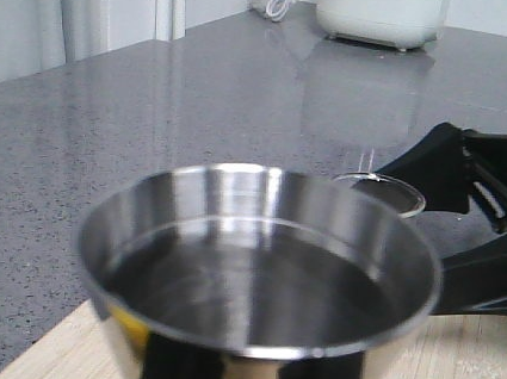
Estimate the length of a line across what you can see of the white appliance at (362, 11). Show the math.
True size ≈ 20.2 cm
Endpoints: (316, 11), (445, 11)
Size in the image = 445 - 316 = 129 px
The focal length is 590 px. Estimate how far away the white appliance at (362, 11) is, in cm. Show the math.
Distance from the camera = focal length * true size / size in the image = 590 * 20.2 / 129 = 92.4 cm
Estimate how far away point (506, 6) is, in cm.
116.5
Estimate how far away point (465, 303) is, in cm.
26.4
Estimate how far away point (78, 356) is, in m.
0.261
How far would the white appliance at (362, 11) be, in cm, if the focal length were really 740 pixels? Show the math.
Distance from the camera = focal length * true size / size in the image = 740 * 20.2 / 129 = 115.9 cm
